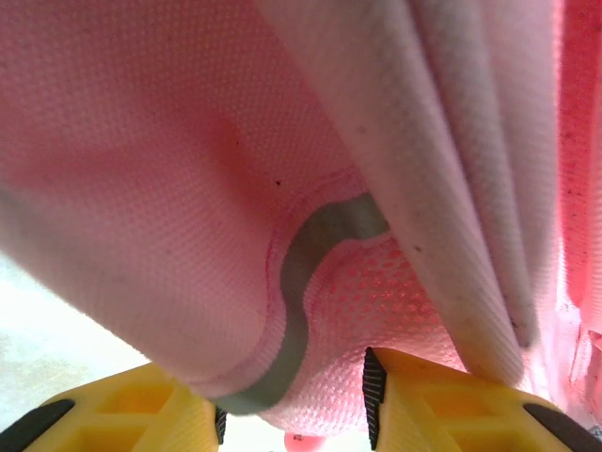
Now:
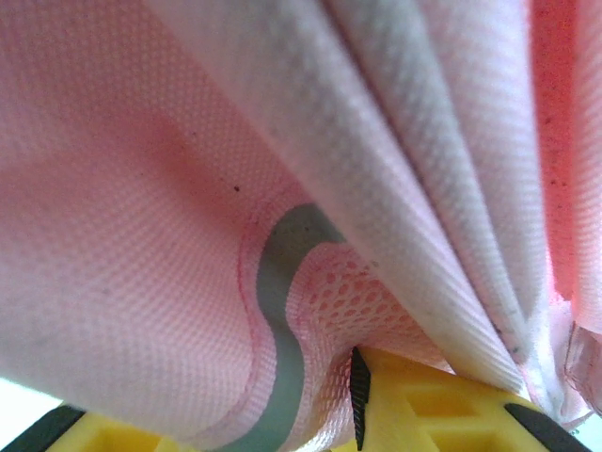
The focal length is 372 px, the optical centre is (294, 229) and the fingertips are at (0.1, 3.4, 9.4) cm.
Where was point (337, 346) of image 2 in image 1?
[345, 337]
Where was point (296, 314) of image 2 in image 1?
[313, 299]
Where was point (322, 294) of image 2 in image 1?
[340, 286]
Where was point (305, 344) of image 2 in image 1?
[314, 327]
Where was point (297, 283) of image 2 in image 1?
[319, 273]
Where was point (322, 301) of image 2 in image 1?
[339, 293]
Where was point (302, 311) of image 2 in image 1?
[319, 297]
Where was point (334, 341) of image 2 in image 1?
[343, 332]
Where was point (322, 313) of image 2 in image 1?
[337, 304]
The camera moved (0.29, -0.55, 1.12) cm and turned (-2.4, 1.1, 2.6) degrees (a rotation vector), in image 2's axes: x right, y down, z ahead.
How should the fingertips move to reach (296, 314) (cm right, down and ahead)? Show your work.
Match in image 1: (313, 299)
Lens distortion: small
Without the rotation = (313, 299) rotated by (2.4, -1.1, -2.6) degrees = (309, 282)
Disparity in y = 282 − 314 = -32 px
Pixels from centre = 282 − 229 = 53 px
Depth = (focal length × move down − pixels from centre × move ahead) / disparity = (372 × (-0.55) − 53 × 1.12) / (-32) = (-204.6 − 59.36) / (-32) = -263.96 / (-32) = 8.2 cm
Right of the camera = (x − centre x) × depth / focal length = (296 − 294) × 8.2 / 372 = 0.0 cm
Down from the camera = (y − centre y) × depth / focal length = (314 − 229) × 8.2 / 372 = 1.9 cm
From the fingertips = (right, down, depth) − fingertips = (0.0, 1.9, 8.2) − (0.1, 3.4, 9.4) = (-0.1, -1.5, -1.2) cm
Between the fingers? no
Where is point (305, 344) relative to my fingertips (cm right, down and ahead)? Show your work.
Match in image 1: (314, 327)
Lens distortion: small
Without the rotation = (314, 327) rotated by (2.4, -1.1, -2.6) degrees = (311, 310)
Disparity in y = 310 − 344 = -34 px
Pixels from centre = 310 − 229 = 81 px
Depth = (focal length × move down − pixels from centre × move ahead) / disparity = (372 × (-0.55) − 81 × 1.12) / (-34) = (-204.6 − 90.72) / (-34) = -295.32 / (-34) = 8.7 cm
Right of the camera = (x − centre x) × depth / focal length = (305 − 294) × 8.7 / 372 = 0.3 cm
Down from the camera = (y − centre y) × depth / focal length = (344 − 229) × 8.7 / 372 = 2.7 cm
From the fingertips = (right, down, depth) − fingertips = (0.3, 2.7, 8.7) − (0.1, 3.4, 9.4) = (0.2, -0.7, -0.7) cm
Between the fingers? yes
